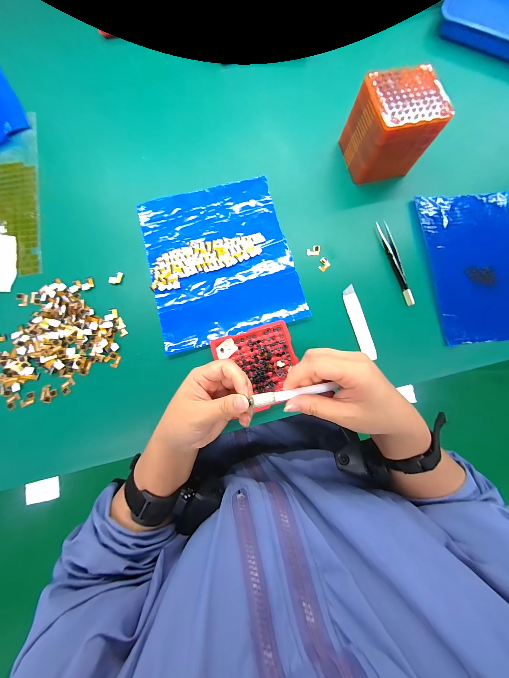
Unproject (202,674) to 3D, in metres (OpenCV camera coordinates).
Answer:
(-0.030, 0.195, 0.128)

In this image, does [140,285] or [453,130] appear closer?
[140,285]

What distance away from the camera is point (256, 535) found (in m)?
0.193

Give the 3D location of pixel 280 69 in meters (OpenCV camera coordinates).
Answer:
(0.044, -0.462, 0.377)

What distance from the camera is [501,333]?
0.292 m

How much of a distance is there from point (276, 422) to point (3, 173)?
562 millimetres

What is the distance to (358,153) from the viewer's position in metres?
0.308

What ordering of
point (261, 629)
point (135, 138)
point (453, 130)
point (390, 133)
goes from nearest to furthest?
point (261, 629)
point (390, 133)
point (135, 138)
point (453, 130)

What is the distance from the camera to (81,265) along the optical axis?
310 mm

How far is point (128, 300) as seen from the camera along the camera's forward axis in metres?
0.298

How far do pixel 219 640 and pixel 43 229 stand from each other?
1.593 feet

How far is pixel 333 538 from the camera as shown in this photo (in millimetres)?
188

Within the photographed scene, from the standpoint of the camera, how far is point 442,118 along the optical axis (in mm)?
265

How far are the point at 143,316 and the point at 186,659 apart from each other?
29.4 centimetres

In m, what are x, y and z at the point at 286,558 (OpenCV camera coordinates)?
(0.027, 0.184, 0.184)

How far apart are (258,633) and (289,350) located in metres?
0.233

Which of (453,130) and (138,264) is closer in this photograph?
(138,264)

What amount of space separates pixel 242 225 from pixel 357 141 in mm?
197

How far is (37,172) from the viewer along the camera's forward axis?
333 millimetres

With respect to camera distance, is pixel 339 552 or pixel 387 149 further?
pixel 387 149

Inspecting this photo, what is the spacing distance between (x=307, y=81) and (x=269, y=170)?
18.5 cm

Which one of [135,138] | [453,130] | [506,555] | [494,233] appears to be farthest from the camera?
[453,130]

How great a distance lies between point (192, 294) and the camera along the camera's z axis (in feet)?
0.991
